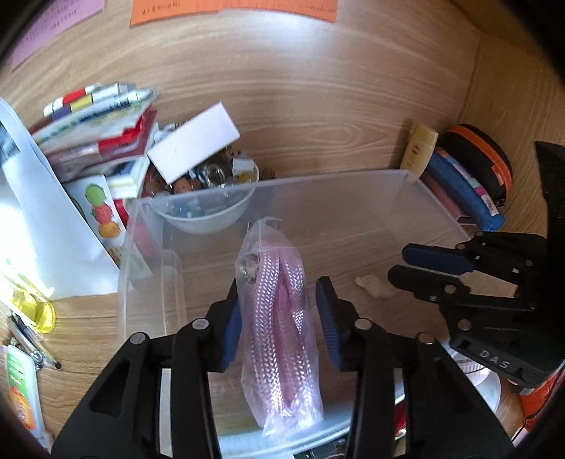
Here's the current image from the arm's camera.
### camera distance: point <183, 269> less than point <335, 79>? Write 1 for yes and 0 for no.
1

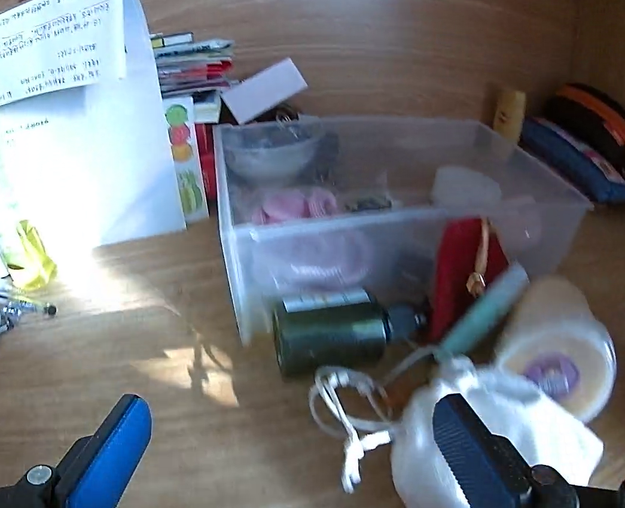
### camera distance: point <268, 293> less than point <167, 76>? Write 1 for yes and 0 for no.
1

